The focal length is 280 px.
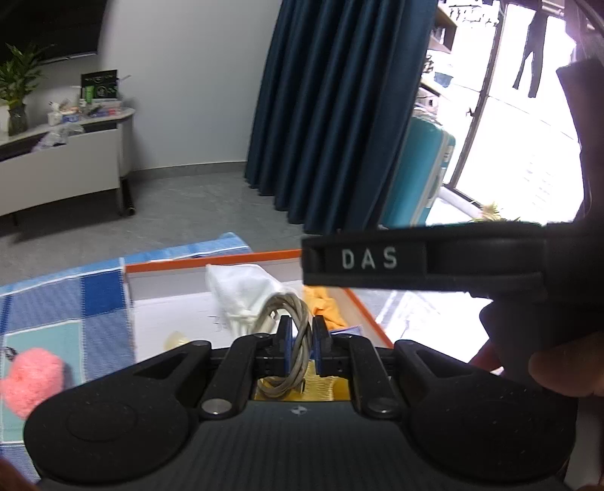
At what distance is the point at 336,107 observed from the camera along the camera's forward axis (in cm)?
95.5

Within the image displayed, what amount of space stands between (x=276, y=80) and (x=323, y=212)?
2.413ft

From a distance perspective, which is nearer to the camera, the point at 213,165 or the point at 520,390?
the point at 520,390

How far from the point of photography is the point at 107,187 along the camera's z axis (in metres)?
0.867

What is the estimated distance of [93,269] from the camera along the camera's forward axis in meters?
0.288

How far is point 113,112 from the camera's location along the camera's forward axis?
85.9 cm

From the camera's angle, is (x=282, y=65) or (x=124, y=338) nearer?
(x=124, y=338)

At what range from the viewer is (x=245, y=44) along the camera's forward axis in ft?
3.865

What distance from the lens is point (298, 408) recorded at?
60mm

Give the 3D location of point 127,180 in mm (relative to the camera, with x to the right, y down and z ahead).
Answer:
(-922, -410, 1236)

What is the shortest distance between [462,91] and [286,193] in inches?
80.04

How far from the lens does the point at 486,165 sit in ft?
6.722

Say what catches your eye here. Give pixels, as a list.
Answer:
- pink pompom [32, 380]
- coiled grey cable [291, 329]

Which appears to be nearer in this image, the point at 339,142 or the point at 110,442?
the point at 110,442

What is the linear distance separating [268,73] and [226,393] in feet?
4.986

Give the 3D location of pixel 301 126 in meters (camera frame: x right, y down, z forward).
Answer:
(-0.003, -0.579, 1.143)

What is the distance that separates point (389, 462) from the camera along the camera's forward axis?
4.1 centimetres

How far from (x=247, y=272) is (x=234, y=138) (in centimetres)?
149.4
